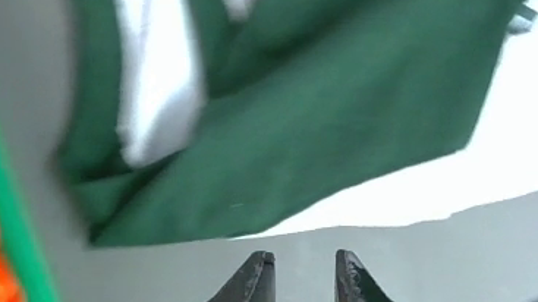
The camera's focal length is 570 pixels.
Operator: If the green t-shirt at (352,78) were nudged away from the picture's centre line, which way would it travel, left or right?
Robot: right
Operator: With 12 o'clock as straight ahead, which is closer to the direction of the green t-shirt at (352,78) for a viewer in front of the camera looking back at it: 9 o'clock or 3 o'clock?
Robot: 9 o'clock
